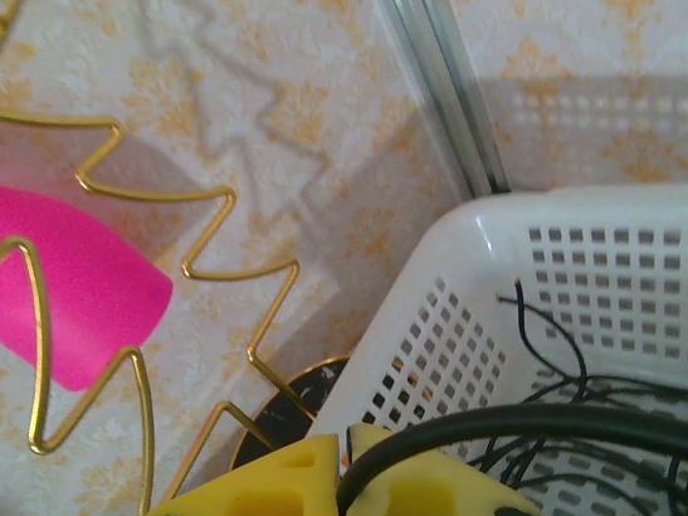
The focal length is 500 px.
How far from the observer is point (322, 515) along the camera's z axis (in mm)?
62

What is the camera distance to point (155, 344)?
35.2 cm

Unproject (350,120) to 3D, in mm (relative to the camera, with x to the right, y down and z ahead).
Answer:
(5, -107, 389)

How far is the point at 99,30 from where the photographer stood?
279 millimetres

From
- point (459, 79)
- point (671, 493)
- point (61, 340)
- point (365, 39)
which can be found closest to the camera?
point (671, 493)

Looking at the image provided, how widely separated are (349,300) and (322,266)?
0.04 metres

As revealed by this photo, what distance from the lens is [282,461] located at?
0.08 m

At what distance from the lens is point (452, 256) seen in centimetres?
26.8

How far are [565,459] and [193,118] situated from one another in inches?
11.63

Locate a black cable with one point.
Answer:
(554, 424)

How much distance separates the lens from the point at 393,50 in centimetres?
39.1

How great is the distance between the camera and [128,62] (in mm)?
291

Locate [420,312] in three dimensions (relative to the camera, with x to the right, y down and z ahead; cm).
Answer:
(4.0, 2.9, 25.7)

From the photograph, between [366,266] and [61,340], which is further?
[366,266]

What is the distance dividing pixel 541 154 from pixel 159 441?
1.250 feet

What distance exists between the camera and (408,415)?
246mm

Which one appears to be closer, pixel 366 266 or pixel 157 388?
pixel 157 388

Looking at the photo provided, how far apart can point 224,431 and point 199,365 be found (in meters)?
0.07
